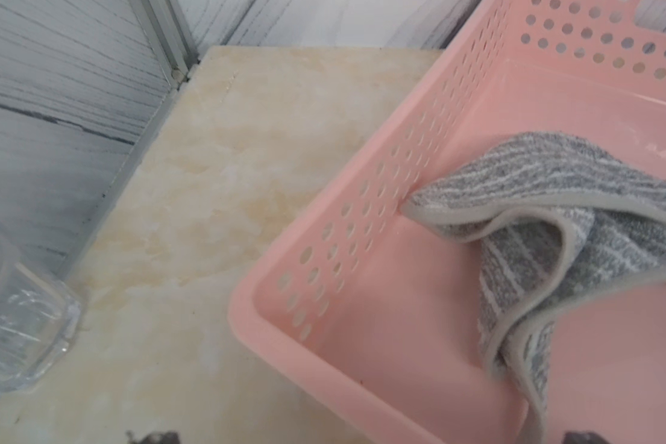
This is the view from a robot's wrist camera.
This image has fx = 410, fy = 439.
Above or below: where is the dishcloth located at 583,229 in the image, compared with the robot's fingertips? The dishcloth located at 583,229 appears above the robot's fingertips in the image.
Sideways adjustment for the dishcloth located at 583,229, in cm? About 10.7 cm to the right, I think.
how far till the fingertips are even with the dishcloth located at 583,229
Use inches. Looks like 3.8 in.
